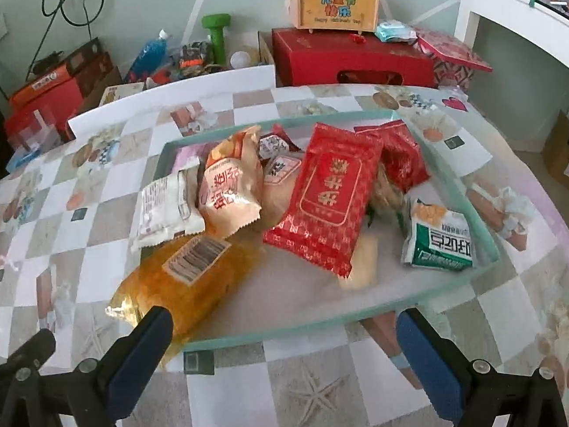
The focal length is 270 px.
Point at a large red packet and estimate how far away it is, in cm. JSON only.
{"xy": [324, 206], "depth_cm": 17.5}
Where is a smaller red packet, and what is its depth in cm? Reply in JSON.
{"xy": [402, 157], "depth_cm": 22.6}
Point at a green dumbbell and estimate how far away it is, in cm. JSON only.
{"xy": [216, 35], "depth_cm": 51.3}
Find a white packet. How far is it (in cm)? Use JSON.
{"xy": [166, 210], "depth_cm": 18.9}
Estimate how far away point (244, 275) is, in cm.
21.0
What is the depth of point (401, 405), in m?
0.146
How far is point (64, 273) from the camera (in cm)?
21.7
